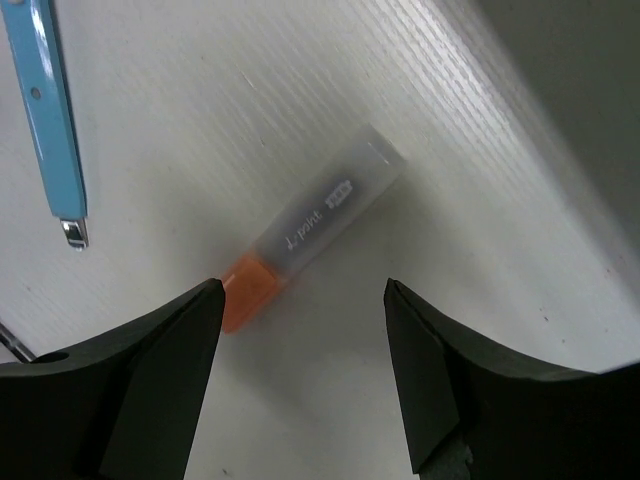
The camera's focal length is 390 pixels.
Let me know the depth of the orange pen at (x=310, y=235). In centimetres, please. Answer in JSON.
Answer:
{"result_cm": 16.5}
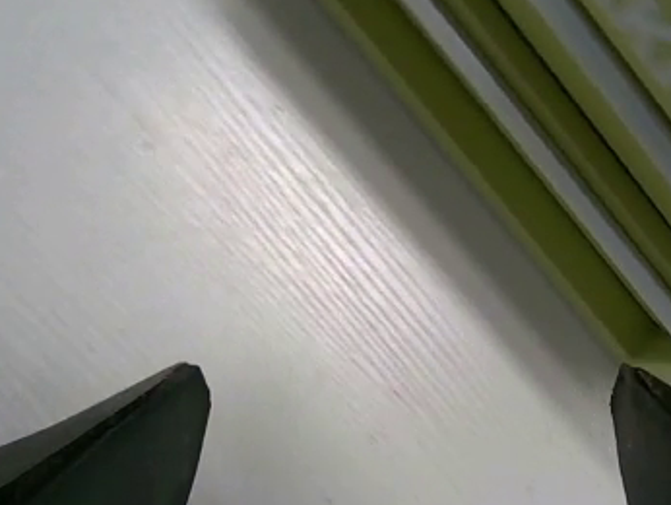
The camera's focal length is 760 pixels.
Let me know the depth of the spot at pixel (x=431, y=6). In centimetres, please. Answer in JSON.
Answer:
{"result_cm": 26.4}
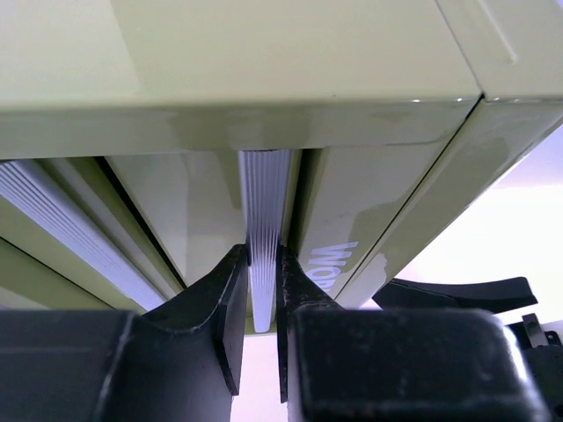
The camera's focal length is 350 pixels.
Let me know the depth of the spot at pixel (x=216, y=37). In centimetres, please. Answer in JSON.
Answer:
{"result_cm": 6.9}
